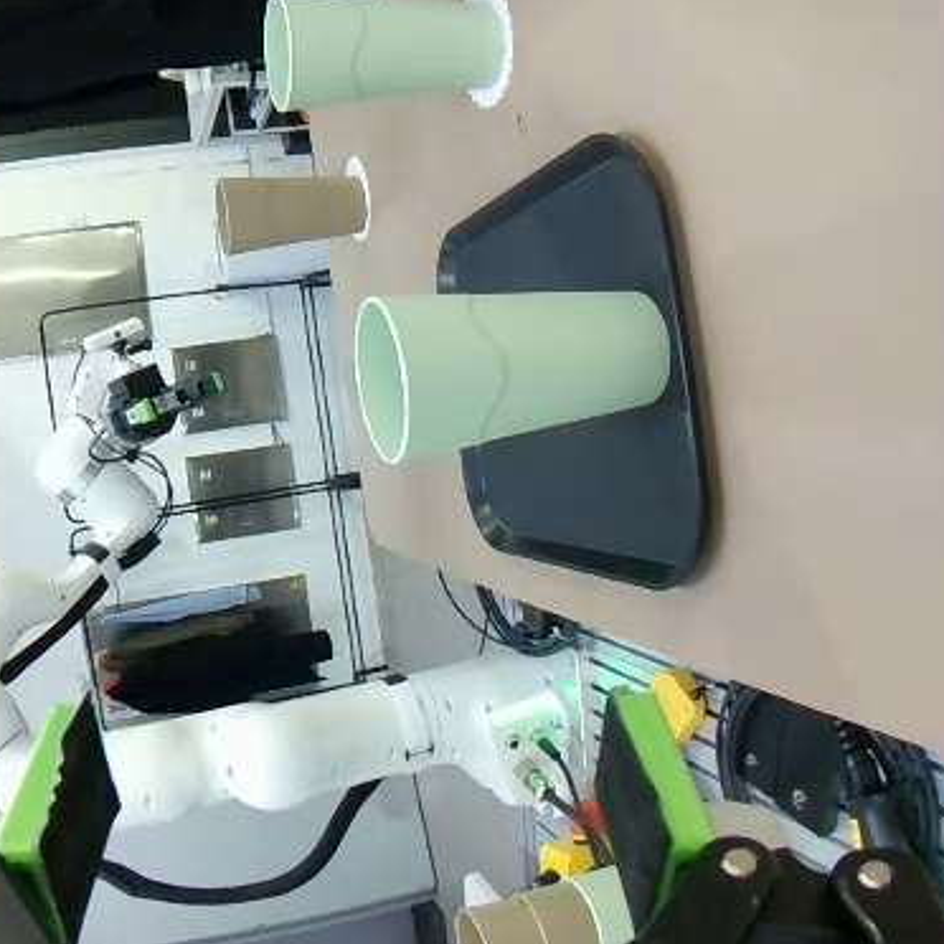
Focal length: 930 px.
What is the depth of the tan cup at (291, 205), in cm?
98.8
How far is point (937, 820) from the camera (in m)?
0.464
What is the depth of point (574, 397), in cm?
47.0
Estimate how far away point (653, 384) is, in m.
0.483
